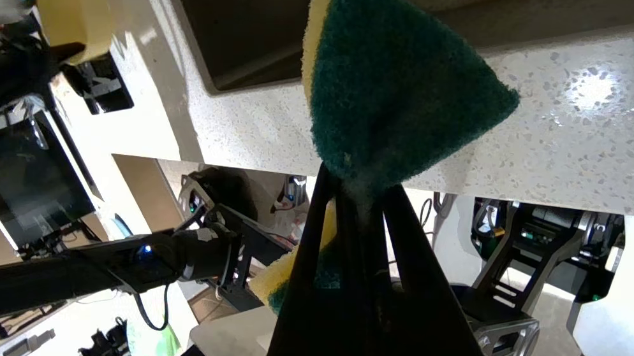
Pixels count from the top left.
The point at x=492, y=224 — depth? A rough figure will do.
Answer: 109cm or so.
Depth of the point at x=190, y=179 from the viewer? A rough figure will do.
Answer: Its depth is about 262cm.
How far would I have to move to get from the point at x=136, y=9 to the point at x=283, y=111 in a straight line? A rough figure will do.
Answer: My estimate is 31cm.
